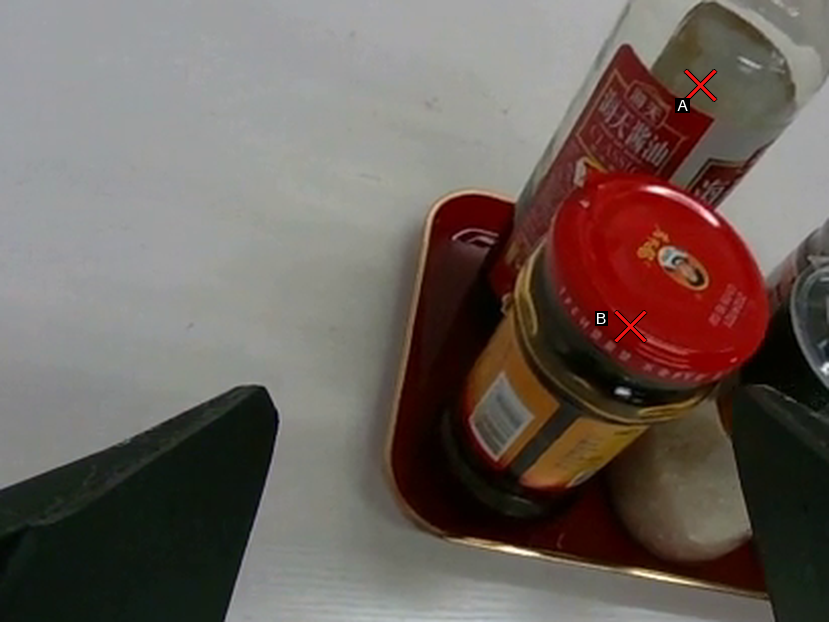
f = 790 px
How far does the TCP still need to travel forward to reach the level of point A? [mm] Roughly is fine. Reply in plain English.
108 mm more.
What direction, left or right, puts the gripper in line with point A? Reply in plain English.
Point A? right.
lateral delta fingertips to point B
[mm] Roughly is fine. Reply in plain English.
I'd say 31 mm right.
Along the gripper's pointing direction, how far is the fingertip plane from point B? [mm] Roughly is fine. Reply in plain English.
Estimated 39 mm.
